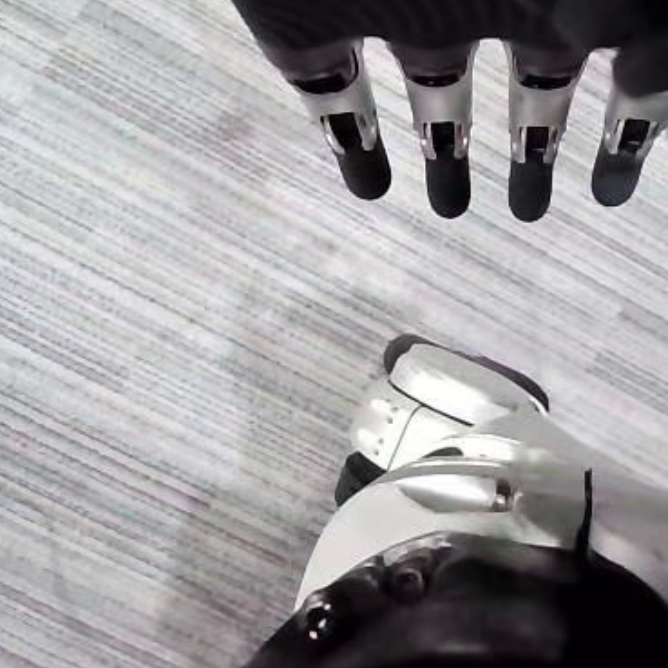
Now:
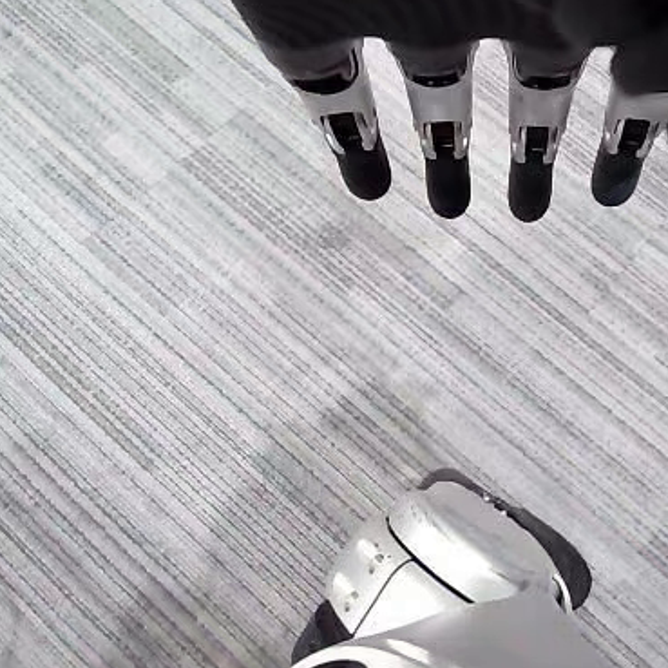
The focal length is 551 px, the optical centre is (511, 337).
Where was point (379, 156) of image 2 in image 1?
on the gripper
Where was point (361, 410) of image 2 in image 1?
[310, 298]
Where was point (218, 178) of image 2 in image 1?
[89, 83]
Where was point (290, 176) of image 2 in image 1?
[167, 66]
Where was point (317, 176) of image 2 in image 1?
[197, 61]
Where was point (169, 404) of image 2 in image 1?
[118, 328]
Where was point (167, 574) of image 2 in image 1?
[171, 476]
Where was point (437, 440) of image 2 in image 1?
[390, 312]
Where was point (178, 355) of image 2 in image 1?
[111, 280]
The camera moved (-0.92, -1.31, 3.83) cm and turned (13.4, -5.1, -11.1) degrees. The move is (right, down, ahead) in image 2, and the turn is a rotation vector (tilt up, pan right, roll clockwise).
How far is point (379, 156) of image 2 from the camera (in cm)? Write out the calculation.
Same point in image 1: it moves with the camera, so can't triangulate
Estimated depth: about 16.0 cm
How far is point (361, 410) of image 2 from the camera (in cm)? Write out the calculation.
Same point in image 1: (310, 298)
Lens distortion: small
Without the rotation = (310, 298) rotated by (-13.4, 5.1, 11.1) degrees = (362, 394)
Parallax in y = 394 - 410 = -16 px
Pixels from centre = 394 - 337 = 57 px
Depth = (focal length * move down - pixels from centre * move ahead) / parallax = (551 * (-1.31) - 57 * 3.83) / (-16) = (-721.81 - 218.31) / (-16) = -940.12 / (-16) = 58.8 cm
